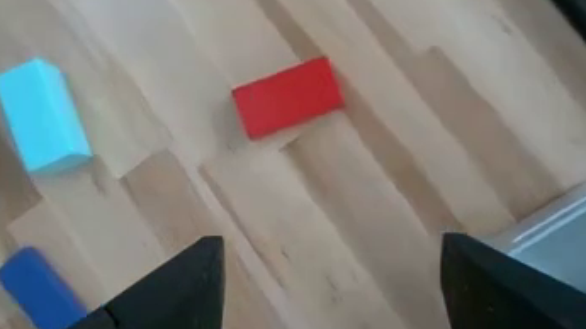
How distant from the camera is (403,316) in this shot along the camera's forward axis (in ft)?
1.07

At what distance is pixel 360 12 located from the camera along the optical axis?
0.34m

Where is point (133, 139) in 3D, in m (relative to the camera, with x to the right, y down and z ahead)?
(-0.099, -0.015, 0.341)

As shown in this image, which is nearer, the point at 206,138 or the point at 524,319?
the point at 524,319

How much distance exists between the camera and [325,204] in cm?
33.4

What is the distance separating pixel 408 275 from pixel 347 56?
5.41 inches

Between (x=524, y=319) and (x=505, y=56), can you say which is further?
(x=505, y=56)

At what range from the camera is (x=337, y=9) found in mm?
341

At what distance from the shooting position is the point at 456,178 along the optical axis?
33.1cm

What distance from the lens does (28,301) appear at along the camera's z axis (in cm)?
32.1

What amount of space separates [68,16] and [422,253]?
0.27 metres

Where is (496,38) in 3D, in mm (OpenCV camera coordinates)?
(124, -77, 335)

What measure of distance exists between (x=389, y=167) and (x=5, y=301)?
251mm

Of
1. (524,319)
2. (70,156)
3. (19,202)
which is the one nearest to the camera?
(524,319)

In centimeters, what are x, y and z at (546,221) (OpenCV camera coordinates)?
(13.9, 3.1, 30.2)

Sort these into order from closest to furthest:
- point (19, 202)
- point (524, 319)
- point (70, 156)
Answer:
point (524, 319), point (70, 156), point (19, 202)

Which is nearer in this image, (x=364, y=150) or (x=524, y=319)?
(x=524, y=319)

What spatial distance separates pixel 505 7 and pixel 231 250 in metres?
0.22

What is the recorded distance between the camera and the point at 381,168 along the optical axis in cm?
33.4

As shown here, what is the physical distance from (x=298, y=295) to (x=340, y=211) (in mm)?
57

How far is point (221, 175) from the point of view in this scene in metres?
0.34

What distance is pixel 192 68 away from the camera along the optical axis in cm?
34.3

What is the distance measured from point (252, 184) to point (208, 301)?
0.25m
